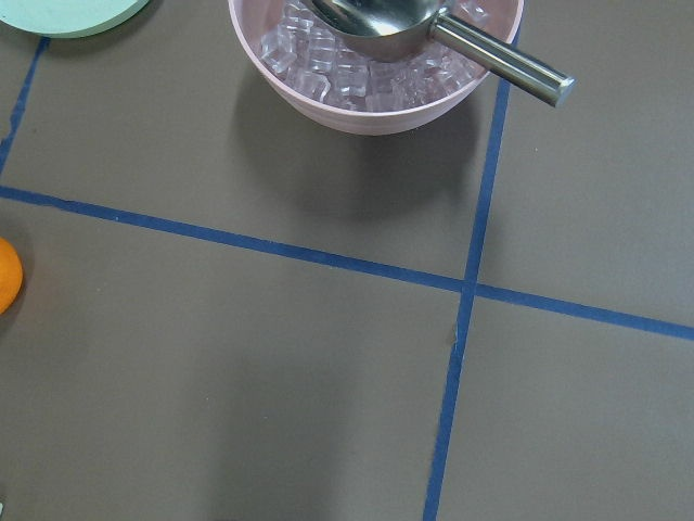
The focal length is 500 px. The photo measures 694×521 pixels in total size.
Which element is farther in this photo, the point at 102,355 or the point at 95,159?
the point at 95,159

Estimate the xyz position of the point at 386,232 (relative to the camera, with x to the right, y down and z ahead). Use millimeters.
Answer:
(31, -21, 400)

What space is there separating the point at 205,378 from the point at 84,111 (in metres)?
0.249

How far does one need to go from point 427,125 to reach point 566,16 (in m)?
0.158

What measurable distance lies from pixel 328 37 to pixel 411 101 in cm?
8.4

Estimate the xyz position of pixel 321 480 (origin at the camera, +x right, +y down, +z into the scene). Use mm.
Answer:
(-20, 162, 367)

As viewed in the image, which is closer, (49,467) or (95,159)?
(49,467)

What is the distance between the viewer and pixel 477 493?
36.3cm

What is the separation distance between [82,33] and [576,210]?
1.439 feet

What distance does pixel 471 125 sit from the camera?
41.6cm

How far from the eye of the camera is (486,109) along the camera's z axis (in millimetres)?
418

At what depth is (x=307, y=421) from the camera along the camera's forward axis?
1.229 ft

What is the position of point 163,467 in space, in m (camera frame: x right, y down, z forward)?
(-0.137, 0.154, 0.371)

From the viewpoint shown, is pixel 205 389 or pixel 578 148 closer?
pixel 205 389

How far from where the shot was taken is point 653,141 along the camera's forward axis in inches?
16.14

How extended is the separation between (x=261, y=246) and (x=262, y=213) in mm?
28

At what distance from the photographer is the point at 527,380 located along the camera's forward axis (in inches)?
14.82

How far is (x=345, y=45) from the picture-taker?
0.349 metres

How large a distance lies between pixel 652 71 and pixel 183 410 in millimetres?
471

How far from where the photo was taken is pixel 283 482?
36.7 cm

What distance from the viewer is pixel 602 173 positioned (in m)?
0.406
